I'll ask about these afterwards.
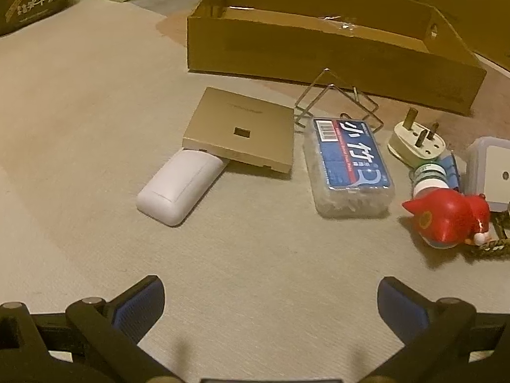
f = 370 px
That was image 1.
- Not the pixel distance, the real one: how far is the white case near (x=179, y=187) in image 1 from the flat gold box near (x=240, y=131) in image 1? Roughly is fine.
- 73 mm.
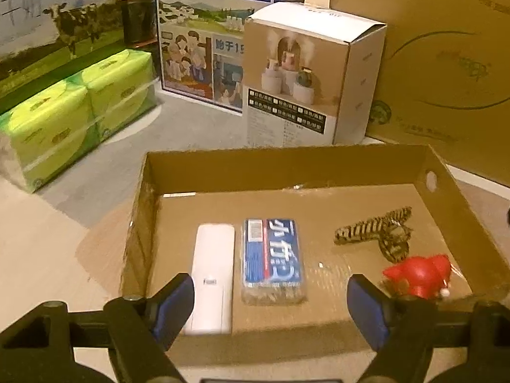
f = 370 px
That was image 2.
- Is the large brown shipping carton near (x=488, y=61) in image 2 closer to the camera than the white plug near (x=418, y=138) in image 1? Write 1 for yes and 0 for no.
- 0
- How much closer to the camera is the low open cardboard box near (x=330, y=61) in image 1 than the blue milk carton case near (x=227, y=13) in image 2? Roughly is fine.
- 109 mm.
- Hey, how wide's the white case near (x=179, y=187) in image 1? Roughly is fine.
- 38 mm.
